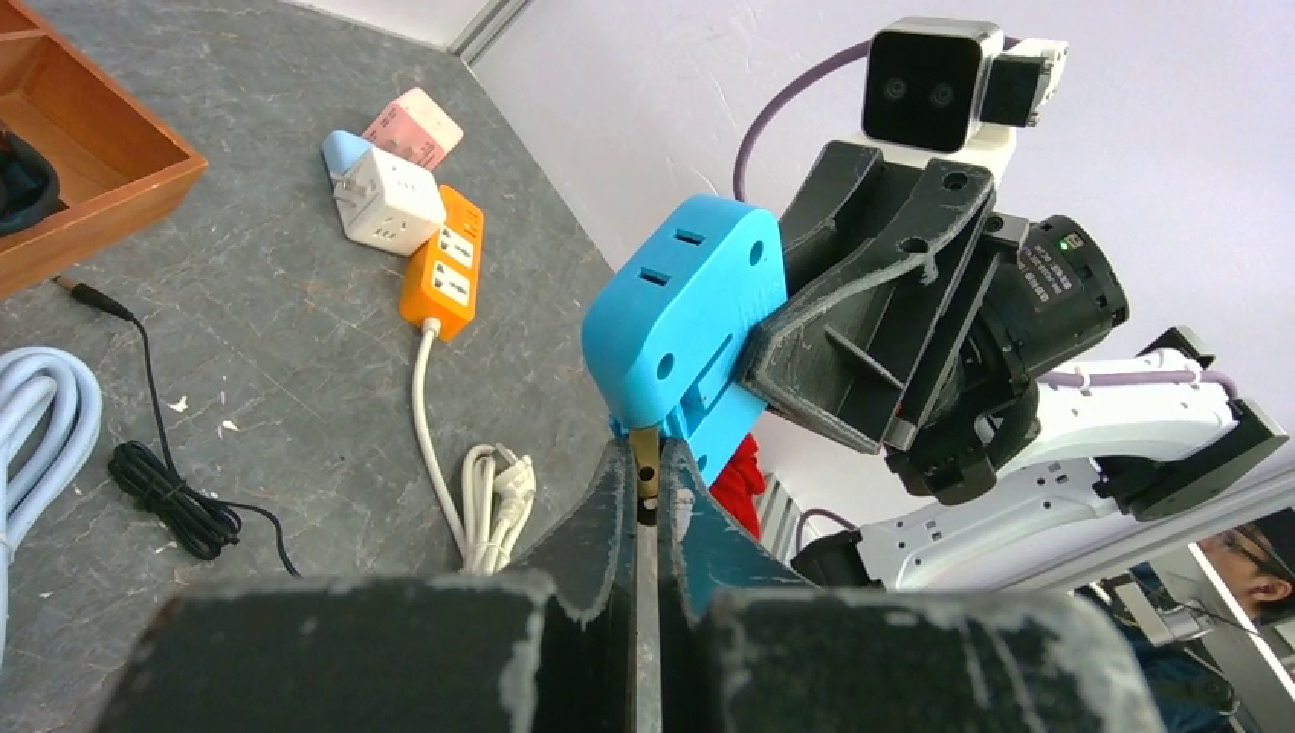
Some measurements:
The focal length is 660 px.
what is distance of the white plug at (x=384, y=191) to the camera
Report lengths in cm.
~48 cm
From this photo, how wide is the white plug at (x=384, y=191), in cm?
~8 cm
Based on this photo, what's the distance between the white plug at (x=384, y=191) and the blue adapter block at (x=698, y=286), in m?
~0.42 m
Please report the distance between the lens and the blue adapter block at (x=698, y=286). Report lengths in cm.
~14 cm
